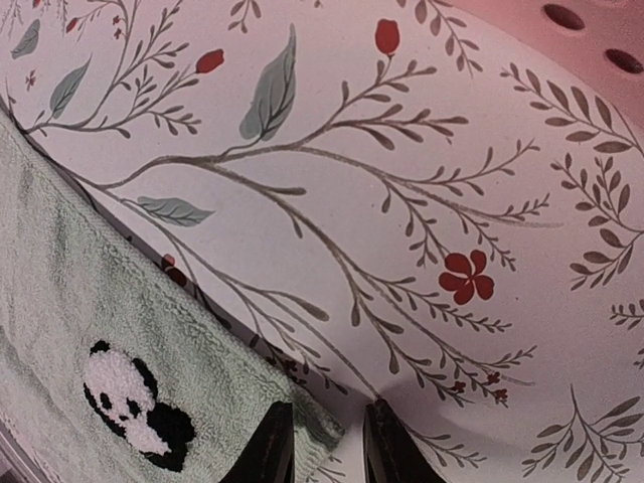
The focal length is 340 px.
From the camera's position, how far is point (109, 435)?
0.445ft

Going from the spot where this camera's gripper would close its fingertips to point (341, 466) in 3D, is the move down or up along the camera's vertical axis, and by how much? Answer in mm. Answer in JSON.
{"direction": "down", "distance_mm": 26}

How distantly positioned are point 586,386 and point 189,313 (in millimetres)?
127

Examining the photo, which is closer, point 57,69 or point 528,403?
point 528,403

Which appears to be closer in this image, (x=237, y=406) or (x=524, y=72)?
(x=524, y=72)

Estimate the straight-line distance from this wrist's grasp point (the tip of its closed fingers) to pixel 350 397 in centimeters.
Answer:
0.9

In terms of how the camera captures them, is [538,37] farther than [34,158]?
No

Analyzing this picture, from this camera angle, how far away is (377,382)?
0.300 ft

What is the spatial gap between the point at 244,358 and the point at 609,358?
11.3cm

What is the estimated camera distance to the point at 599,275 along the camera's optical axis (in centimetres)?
7.1

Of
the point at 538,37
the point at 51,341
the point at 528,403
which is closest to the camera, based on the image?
the point at 538,37

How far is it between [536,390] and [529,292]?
0.105 feet

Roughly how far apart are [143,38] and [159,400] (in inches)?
5.24

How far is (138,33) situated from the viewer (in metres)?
0.091

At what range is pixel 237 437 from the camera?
0.356ft

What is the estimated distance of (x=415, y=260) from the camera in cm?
8.3

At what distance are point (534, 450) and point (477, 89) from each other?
111mm

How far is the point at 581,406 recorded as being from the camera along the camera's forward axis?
7.7cm

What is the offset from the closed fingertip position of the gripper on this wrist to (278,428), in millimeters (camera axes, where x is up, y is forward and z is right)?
(4, -15, -13)

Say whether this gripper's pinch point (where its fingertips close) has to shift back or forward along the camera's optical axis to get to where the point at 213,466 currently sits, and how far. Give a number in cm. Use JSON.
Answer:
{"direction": "forward", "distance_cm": 2.1}

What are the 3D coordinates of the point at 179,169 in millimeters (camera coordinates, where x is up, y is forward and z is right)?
(21, 95, -43)

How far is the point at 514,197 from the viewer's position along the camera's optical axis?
74mm

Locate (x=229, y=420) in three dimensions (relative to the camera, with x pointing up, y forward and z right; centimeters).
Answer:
(-6.5, 10.8, -3.4)

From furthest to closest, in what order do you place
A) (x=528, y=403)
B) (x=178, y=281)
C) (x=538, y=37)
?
(x=178, y=281) > (x=528, y=403) > (x=538, y=37)

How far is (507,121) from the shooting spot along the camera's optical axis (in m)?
0.071

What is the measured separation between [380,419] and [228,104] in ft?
0.311

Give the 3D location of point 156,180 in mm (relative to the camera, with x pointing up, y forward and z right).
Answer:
(18, 98, -52)
